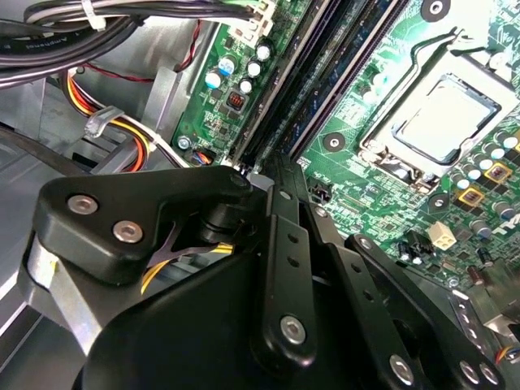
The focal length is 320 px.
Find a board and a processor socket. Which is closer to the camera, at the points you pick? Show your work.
Board: at (370, 203), depth ~ 19.7 cm
Processor socket: at (450, 101), depth ~ 15.4 cm
Compare the depths: 15.4 < 19.7
Closer to the camera: processor socket
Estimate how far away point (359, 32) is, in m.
0.142
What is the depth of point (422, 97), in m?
0.155
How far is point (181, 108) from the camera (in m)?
0.184
